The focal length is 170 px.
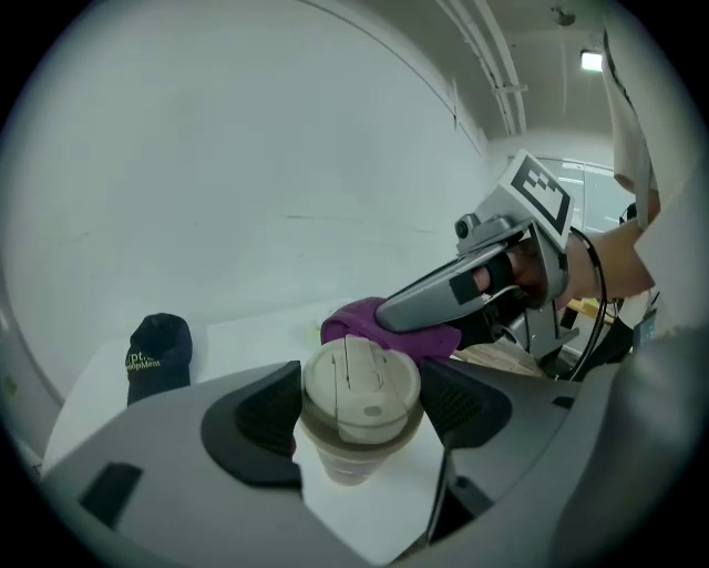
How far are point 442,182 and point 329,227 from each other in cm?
93.6

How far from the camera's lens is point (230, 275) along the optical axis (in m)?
0.438

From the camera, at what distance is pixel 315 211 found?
0.553 metres

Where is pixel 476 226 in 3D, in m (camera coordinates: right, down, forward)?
(0.102, -0.046, 0.121)

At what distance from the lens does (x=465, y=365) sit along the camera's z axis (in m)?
0.077

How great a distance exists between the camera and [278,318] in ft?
1.612

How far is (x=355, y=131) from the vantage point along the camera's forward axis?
0.540 metres

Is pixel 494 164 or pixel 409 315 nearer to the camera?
pixel 409 315

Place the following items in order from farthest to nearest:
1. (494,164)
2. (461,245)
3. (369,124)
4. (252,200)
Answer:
(494,164) > (369,124) > (252,200) > (461,245)

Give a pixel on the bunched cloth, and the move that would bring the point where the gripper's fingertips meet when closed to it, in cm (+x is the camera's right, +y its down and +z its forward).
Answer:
[366,325], offset (-0.1, -2.0, 1.3)

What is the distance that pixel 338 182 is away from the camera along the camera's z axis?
1.876ft

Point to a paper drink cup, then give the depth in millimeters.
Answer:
(360, 389), 86 millimeters

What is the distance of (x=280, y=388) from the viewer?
0.242ft

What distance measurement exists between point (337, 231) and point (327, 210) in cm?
8.9

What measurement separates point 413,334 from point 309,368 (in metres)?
0.076

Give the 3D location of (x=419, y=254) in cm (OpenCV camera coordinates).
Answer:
(38.9, -16.6, 100.7)

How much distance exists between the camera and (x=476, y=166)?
134.7 centimetres

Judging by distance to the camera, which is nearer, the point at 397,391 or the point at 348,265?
the point at 397,391

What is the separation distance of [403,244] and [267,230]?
679 millimetres
